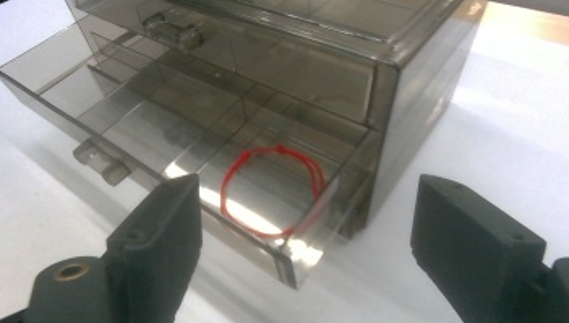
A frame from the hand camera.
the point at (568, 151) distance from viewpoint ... 8.9 inches.
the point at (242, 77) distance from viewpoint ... 6.9 inches.
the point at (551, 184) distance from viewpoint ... 8.3 inches.
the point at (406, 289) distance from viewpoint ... 6.8 inches.
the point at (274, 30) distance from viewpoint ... 5.6 inches.
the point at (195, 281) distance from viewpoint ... 7.2 inches.
